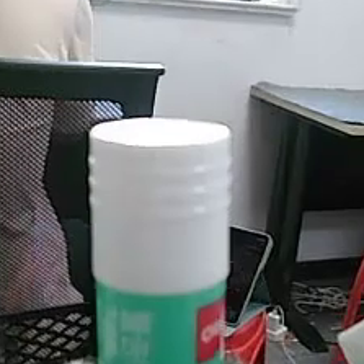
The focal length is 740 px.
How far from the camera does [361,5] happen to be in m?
2.420

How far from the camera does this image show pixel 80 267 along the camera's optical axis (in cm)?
74.9

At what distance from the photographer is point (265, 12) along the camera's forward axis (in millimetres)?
2314

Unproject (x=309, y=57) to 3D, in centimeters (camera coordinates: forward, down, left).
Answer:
(239.5, -39.2, -40.4)

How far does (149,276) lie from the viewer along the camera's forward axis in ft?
0.363

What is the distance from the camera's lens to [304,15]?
235.8 centimetres

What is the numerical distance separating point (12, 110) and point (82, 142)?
7.1cm

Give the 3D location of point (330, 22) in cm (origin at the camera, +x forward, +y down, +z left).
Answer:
(239.3, -50.2, -46.8)

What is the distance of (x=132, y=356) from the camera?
114mm

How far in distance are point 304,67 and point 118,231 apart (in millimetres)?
2347

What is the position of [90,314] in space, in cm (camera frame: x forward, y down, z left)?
(75.2, 13.7, 9.5)

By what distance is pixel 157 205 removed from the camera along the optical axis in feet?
0.357

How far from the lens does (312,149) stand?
7.370 ft

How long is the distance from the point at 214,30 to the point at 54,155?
5.453 feet

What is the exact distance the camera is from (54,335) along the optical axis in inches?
29.14
